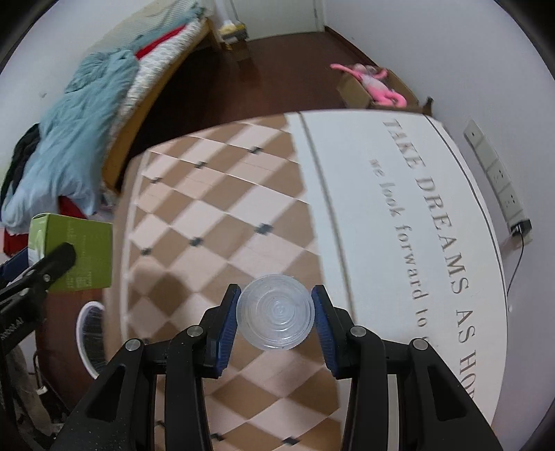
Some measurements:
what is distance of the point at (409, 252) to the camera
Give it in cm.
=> 19.4 cm
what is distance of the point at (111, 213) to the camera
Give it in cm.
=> 47.2 cm
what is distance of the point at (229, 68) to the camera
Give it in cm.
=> 123.8 cm
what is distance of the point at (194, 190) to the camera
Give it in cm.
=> 26.6 cm
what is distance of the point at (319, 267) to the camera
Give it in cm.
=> 20.5 cm
